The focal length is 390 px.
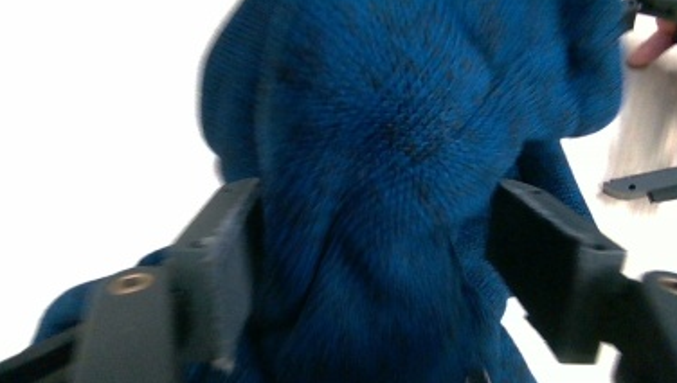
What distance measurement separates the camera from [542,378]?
0.183 metres

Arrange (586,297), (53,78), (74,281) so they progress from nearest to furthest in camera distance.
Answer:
(586,297), (74,281), (53,78)

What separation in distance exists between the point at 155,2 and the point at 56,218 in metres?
0.119

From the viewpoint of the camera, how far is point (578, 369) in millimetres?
188

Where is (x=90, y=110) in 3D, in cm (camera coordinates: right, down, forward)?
(-11.4, -3.7, 17.9)

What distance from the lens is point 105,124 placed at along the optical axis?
0.178 m

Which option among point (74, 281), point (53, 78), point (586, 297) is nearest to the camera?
point (586, 297)

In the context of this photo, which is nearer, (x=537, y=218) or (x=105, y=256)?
(x=537, y=218)

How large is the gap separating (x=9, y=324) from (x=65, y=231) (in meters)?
0.038

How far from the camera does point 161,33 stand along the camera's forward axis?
7.75 inches

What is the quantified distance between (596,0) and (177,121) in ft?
0.602

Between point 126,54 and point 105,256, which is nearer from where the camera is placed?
point 105,256

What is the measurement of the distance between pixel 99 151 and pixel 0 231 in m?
0.047

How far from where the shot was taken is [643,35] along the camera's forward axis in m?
0.253

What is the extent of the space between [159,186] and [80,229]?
0.115ft

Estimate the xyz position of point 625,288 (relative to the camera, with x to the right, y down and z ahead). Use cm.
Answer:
(5.3, 1.8, 7.2)

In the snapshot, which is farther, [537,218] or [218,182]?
[218,182]

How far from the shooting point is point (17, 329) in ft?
0.489

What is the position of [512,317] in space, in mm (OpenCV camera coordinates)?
(84, 61, 188)

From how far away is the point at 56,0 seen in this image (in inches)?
7.54

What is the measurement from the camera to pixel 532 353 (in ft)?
0.607

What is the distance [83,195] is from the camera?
16.7 centimetres

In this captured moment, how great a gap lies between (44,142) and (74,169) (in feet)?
0.061
